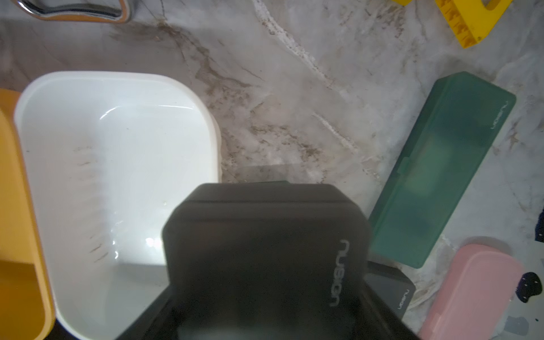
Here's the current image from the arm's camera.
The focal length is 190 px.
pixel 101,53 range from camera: 20.2 centimeters.
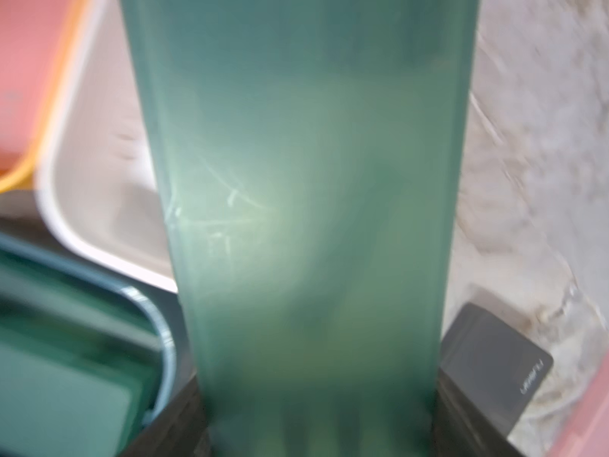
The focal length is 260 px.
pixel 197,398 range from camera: 7.6 centimeters.
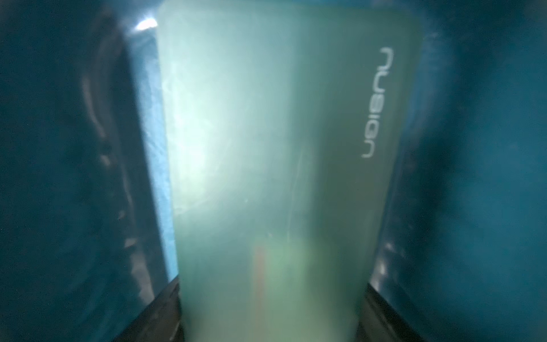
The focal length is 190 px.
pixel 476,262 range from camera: 6.6 centimeters.
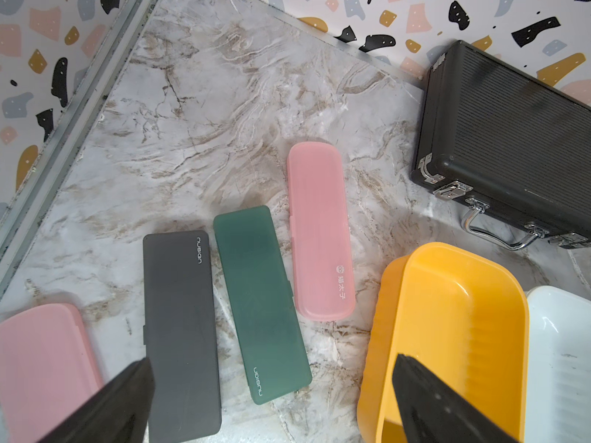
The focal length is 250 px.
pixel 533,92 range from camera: 40.9 centimeters.
